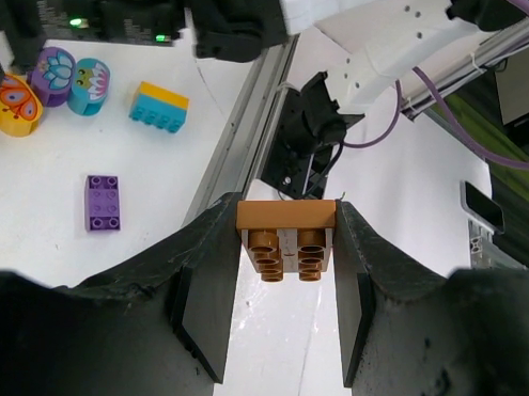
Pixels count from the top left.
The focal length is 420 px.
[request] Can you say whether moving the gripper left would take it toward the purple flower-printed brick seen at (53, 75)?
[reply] yes
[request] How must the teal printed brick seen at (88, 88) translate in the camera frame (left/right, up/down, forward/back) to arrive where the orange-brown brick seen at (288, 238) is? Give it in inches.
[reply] right by 9.5 inches, down by 4.3 inches and back by 13.3 inches
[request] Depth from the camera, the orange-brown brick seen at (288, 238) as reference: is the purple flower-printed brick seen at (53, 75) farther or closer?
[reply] farther
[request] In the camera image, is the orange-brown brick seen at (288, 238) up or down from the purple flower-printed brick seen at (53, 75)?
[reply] down
